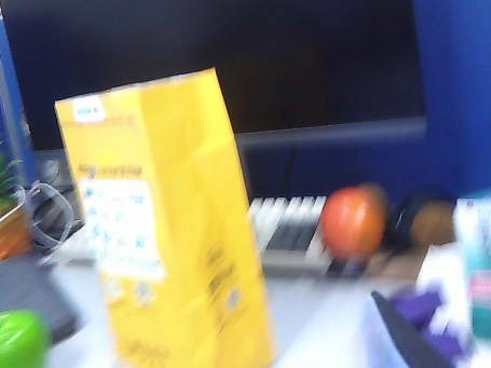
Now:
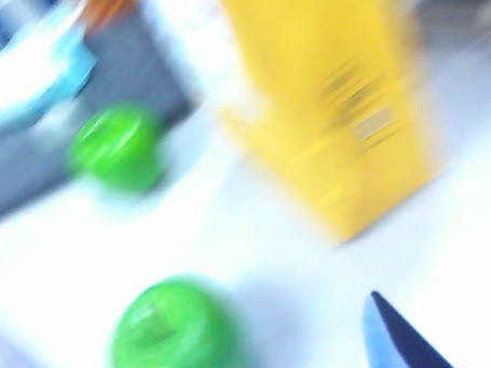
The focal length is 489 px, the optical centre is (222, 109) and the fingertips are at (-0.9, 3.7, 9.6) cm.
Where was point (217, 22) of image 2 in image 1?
[142, 205]
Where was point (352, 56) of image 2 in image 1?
[223, 239]
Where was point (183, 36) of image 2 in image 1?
[107, 228]
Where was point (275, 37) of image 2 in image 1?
[181, 213]
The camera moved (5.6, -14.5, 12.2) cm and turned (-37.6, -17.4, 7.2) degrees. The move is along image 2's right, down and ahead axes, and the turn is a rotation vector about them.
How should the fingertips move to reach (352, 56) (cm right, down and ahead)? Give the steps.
Match in image 1: (223, 239)
Lens distortion: small
Without the rotation = (223, 239) rotated by (37.6, 17.4, -7.2) degrees = (382, -112)
Parallax in y = -112 - 56 = -168 px
Pixels from centre = -112 - 109 = -221 px
Depth = (focal length · move down - pixels from centre · move ahead) / parallax = (489 · (-14.5) - (-221) · 12.2) / (-168) = (-7090.5 - (-2696.2)) / (-168) = -4394.3 / (-168) = 26.2 cm
Right of the camera = (x - centre x) · depth / focal length = (352 - 222) · 26.2 / 489 = 7.0 cm
Down from the camera = (y - centre y) · depth / focal length = (56 - 109) · 26.2 / 489 = -2.8 cm
From the fingertips = (right, down, depth) - fingertips = (7.0, -2.8, 26.2) - (-0.9, 3.7, 9.6) = (7.9, -6.5, 16.6) cm
Between the fingers? no
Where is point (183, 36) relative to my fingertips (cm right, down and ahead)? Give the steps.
Match in image 1: (107, 228)
Lens distortion: small
Without the rotation = (107, 228) rotated by (37.6, 17.4, -7.2) degrees = (255, -104)
Parallax in y = -104 - 36 = -140 px
Pixels from centre = -104 - 109 = -213 px
Depth = (focal length · move down - pixels from centre · move ahead) / parallax = (489 · (-14.5) - (-213) · 12.2) / (-140) = (-7090.5 - (-2598.6)) / (-140) = -4491.9 / (-140) = 32.1 cm
Right of the camera = (x - centre x) · depth / focal length = (183 - 222) · 32.1 / 489 = -2.6 cm
Down from the camera = (y - centre y) · depth / focal length = (36 - 109) · 32.1 / 489 = -4.8 cm
From the fingertips = (right, down, depth) - fingertips = (-2.6, -4.8, 32.1) - (-0.9, 3.7, 9.6) = (-1.7, -8.5, 22.5) cm
Between the fingers? no
